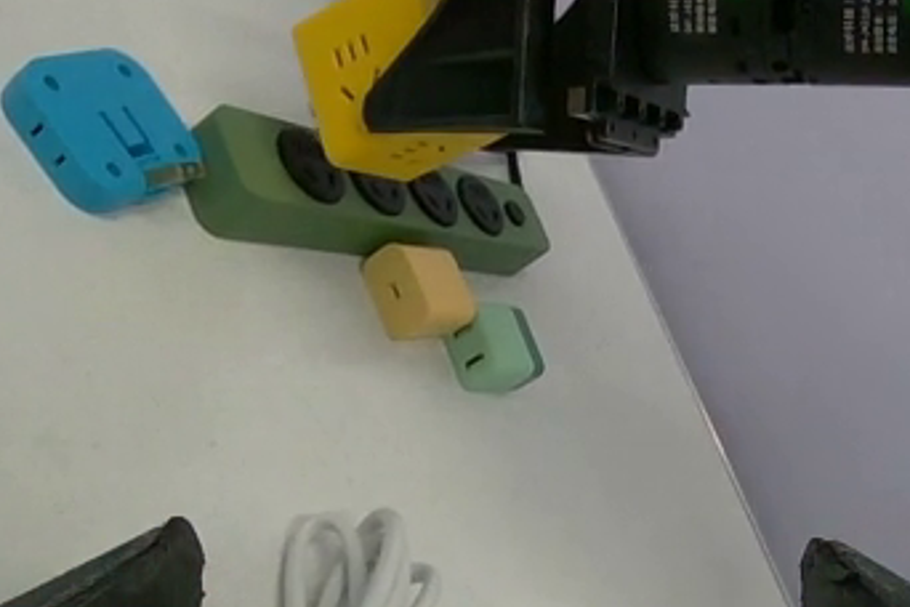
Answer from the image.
**Question:** Should a gripper that must stay clear of the yellow cube @ <416, 283> avoid moving left from the blue plug @ <91, 110>, as seen by the camera?
**Answer:** No.

**Question:** In the camera image, does the blue plug @ <91, 110> fail to be on the gripper's right?
**Answer:** Yes.

**Question:** Which side of the gripper, from the camera's view, would a correct description put the yellow plug @ <344, 43> on, right or left?
**Answer:** Left.

